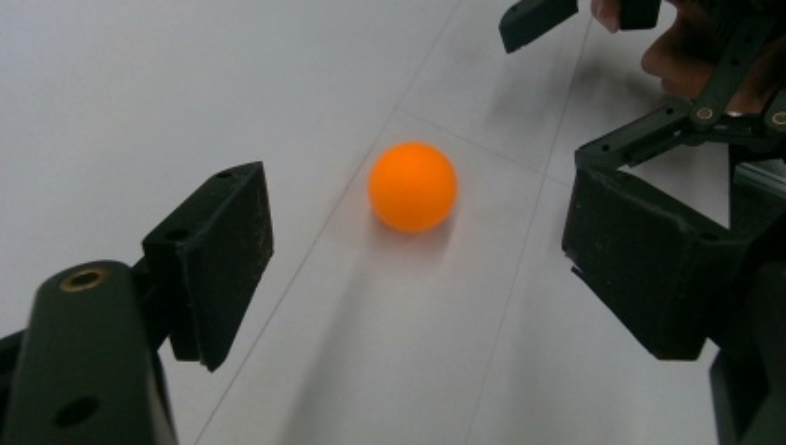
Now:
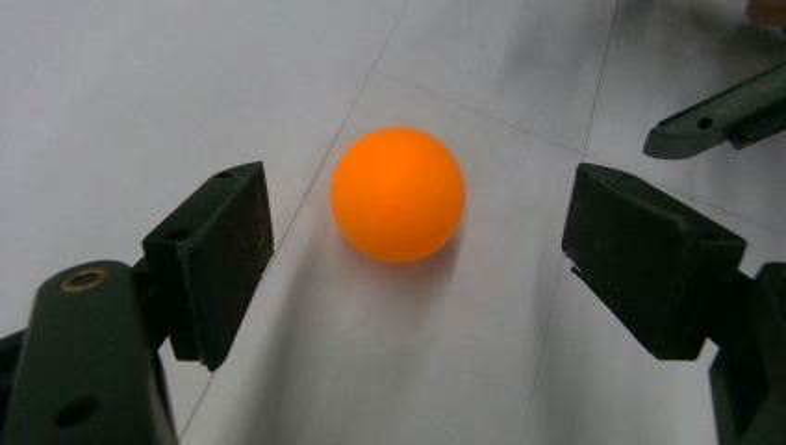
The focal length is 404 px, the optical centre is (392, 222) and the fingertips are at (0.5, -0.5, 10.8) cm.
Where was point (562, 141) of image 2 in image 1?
[529, 165]
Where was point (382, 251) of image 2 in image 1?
[401, 221]
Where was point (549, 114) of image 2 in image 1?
[521, 146]
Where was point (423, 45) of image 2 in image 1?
[432, 93]
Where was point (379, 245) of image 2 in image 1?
[399, 216]
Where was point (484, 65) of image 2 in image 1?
[475, 110]
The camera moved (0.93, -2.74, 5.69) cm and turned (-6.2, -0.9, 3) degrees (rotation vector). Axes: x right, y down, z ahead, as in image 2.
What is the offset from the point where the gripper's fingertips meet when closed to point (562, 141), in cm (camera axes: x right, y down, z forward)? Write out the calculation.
Match in image 1: (529, 165)
Lens distortion: small
Corrected for the turn = (529, 165) rotated by (6.2, 0.9, -3) degrees = (535, 112)
Disparity in y = 112 - 141 = -29 px
Pixels from centre = 112 - 222 = -110 px
Depth = (focal length * move down - pixels from centre * move ahead) / disparity = (404 * (-2.74) - (-110) * 5.69) / (-29) = (-1106.96 - (-625.9)) / (-29) = -481.06 / (-29) = 16.6 cm
Right of the camera = (x - centre x) * depth / focal length = (562 - 392) * 16.6 / 404 = 7.0 cm
Down from the camera = (y - centre y) * depth / focal length = (141 - 222) * 16.6 / 404 = -3.3 cm
From the fingertips = (right, down, depth) - fingertips = (7.0, -3.3, 16.6) - (0.5, -0.5, 10.8) = (6.5, -2.8, 5.8) cm
Between the fingers? no
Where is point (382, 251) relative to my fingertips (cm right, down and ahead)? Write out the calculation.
Match in image 1: (401, 221)
Lens distortion: small
Corrected for the turn = (401, 221) rotated by (6.2, 0.9, -3) degrees = (406, 176)
Disparity in y = 176 - 251 = -75 px
Pixels from centre = 176 - 222 = -46 px
Depth = (focal length * move down - pixels from centre * move ahead) / disparity = (404 * (-2.74) - (-46) * 5.69) / (-75) = (-1106.96 - (-261.74)) / (-75) = -845.22 / (-75) = 11.3 cm
Right of the camera = (x - centre x) * depth / focal length = (382 - 392) * 11.3 / 404 = -0.3 cm
Down from the camera = (y - centre y) * depth / focal length = (251 - 222) * 11.3 / 404 = 0.8 cm
From the fingertips = (right, down, depth) - fingertips = (-0.3, 0.8, 11.3) - (0.5, -0.5, 10.8) = (-0.8, 1.3, 0.5) cm
Between the fingers? maybe
